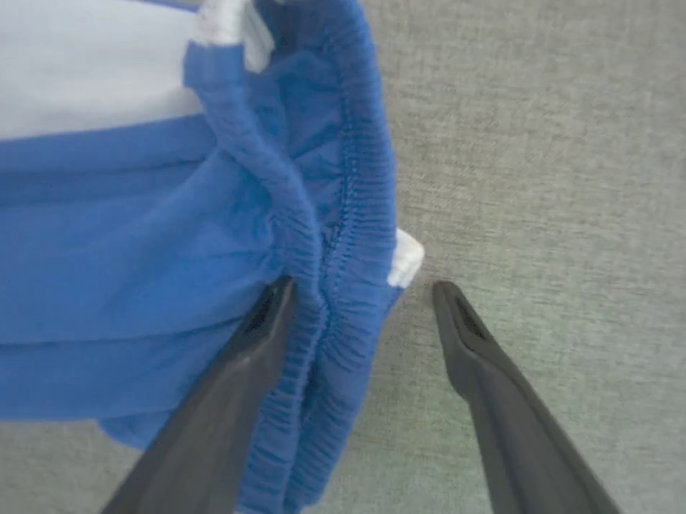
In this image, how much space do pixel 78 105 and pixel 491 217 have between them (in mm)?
118

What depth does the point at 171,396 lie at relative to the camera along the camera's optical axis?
0.337 ft

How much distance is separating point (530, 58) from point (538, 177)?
0.032 metres

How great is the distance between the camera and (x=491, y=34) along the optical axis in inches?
3.61

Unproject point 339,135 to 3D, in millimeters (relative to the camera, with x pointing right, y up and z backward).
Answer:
(-1, 32, -93)

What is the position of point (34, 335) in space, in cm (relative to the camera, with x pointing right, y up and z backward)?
(-9.2, -2.4, -10.4)

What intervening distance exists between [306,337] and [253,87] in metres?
0.069

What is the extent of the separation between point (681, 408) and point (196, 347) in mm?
146

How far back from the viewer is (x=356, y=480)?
113 millimetres

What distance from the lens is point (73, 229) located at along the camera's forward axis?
102 mm

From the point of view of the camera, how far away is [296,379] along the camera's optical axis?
102mm

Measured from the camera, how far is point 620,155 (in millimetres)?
93

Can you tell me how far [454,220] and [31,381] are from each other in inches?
5.41

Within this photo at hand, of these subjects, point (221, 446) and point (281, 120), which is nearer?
point (221, 446)

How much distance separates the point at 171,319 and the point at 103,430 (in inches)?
1.94

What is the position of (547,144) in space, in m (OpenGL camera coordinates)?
(0.055, 0.030, -0.094)

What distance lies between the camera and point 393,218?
0.300 ft

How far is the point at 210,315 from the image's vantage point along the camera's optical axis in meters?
0.101

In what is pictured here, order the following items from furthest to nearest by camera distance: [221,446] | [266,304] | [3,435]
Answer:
[3,435] > [266,304] > [221,446]

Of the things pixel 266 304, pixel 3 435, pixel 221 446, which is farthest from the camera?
pixel 3 435

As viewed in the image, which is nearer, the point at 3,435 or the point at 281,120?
the point at 281,120

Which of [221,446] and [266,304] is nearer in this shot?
[221,446]

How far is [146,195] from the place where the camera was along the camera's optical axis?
0.101 meters
